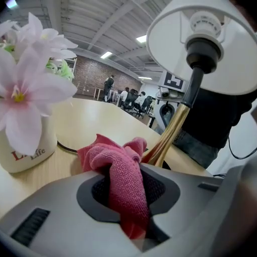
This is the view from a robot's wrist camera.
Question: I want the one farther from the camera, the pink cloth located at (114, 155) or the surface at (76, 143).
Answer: The surface at (76, 143)

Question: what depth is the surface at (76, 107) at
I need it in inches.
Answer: 14.8 inches

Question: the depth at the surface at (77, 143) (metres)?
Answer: 0.164 metres

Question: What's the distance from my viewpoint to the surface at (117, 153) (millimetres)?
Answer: 84 millimetres

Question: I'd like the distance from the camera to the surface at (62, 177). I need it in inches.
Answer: 3.3 inches

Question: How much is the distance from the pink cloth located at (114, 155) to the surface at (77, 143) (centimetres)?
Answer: 13.8 centimetres

